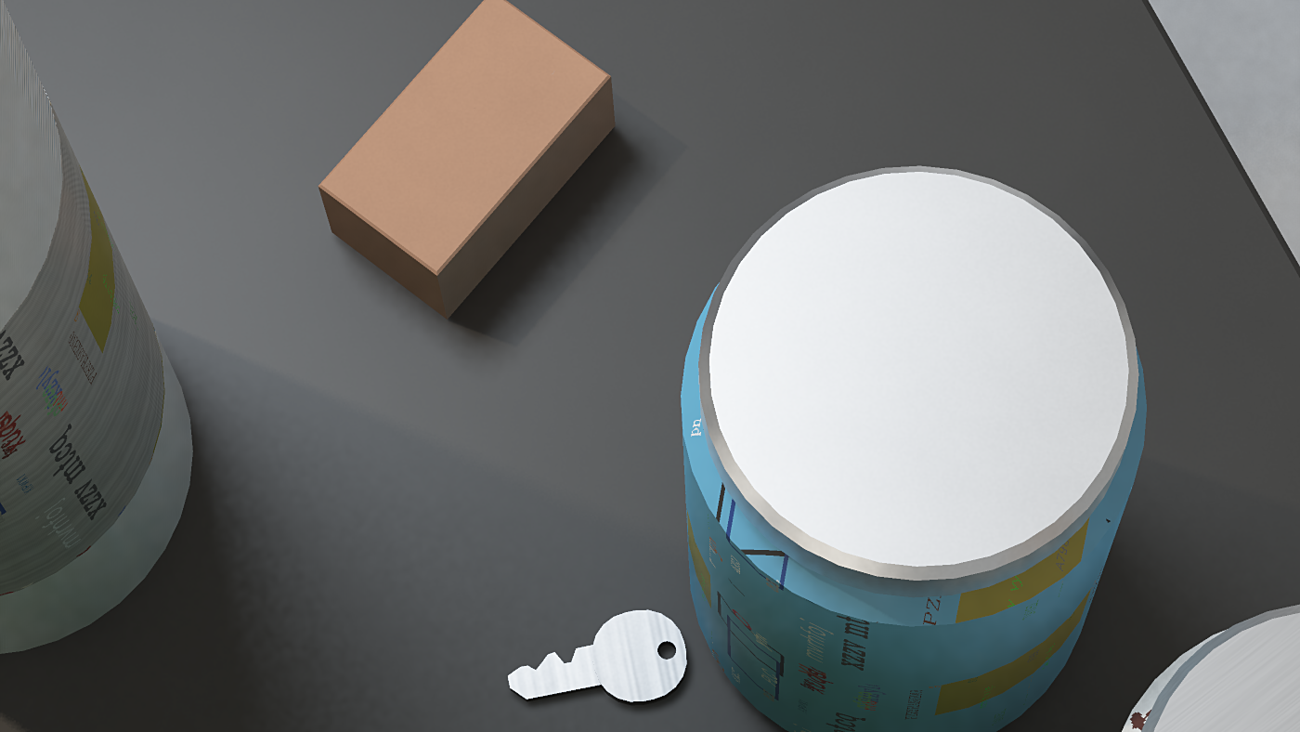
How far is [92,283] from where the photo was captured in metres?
0.641

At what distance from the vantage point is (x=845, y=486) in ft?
2.016

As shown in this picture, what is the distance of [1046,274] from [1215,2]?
1002 mm

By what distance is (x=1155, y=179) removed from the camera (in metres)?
0.774

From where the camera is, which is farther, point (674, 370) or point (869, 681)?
point (674, 370)

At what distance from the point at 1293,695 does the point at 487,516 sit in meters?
0.198

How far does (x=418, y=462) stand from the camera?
0.756 m

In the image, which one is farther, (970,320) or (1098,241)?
(1098,241)

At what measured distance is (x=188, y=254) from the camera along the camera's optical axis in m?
0.774

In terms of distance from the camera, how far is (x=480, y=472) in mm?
755

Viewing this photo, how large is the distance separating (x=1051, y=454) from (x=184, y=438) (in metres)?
0.216

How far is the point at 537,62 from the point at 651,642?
5.07 inches

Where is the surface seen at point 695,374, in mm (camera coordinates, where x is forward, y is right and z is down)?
(641, 8, 2)

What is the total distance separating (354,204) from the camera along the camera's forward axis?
0.747m

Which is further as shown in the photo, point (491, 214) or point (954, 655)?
point (491, 214)

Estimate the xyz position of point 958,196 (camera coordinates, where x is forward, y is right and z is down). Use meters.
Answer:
(0.632, 0.056, -0.031)

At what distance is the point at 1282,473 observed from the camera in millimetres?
751
